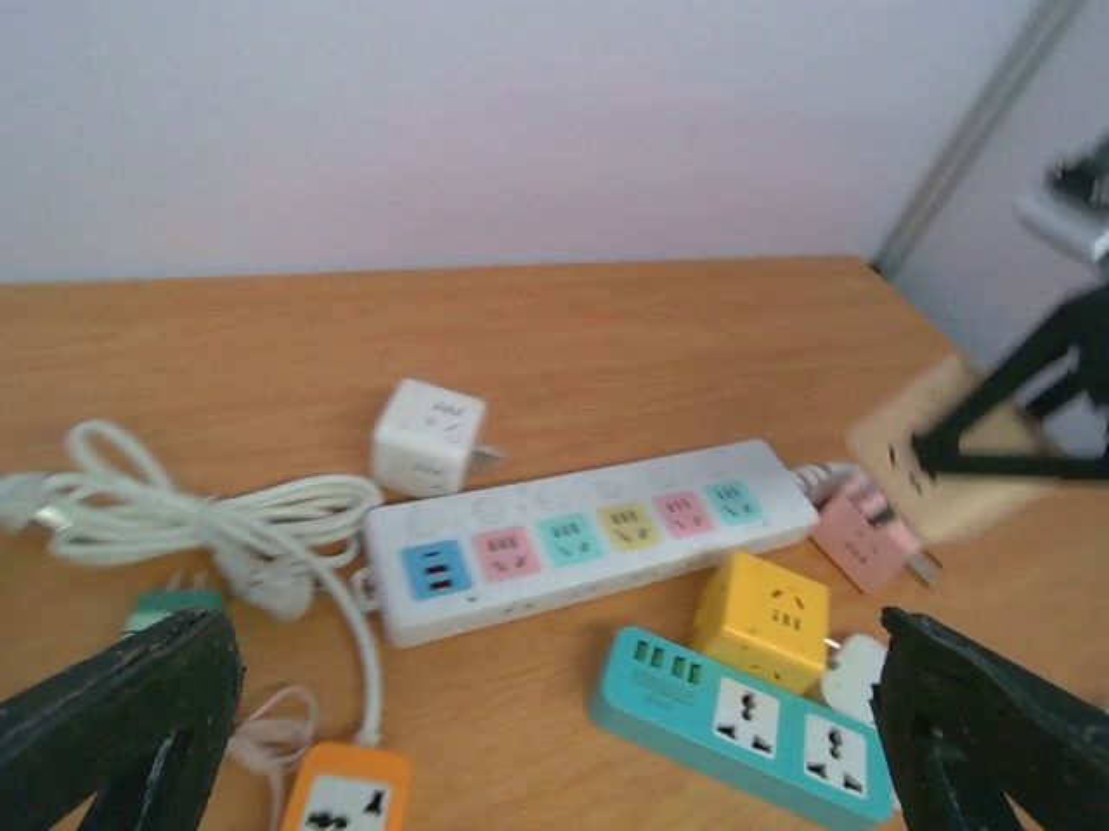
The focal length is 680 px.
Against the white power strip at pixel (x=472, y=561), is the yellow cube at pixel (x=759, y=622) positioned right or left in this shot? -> Right.
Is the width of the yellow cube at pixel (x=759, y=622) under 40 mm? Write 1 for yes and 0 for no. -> 0
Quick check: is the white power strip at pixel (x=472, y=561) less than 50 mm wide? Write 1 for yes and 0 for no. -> 0
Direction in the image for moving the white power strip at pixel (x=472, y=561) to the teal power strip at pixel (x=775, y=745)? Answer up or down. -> Down.
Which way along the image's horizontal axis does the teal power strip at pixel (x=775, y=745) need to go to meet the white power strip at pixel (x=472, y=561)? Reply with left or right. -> Left.
